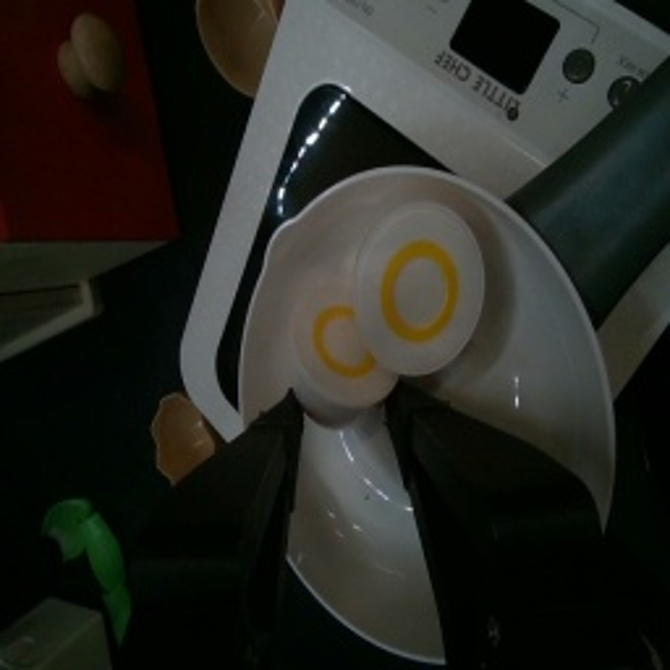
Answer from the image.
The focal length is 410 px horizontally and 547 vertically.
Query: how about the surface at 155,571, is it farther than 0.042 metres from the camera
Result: yes
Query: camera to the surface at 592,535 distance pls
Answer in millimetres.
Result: 71 millimetres from the camera.
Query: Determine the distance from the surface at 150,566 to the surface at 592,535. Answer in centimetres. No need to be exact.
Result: They're about 8 centimetres apart.
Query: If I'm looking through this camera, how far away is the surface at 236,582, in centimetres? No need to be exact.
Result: I'd say 7 centimetres.
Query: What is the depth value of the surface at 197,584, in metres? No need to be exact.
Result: That's 0.07 metres.
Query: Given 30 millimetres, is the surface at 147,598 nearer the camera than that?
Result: no
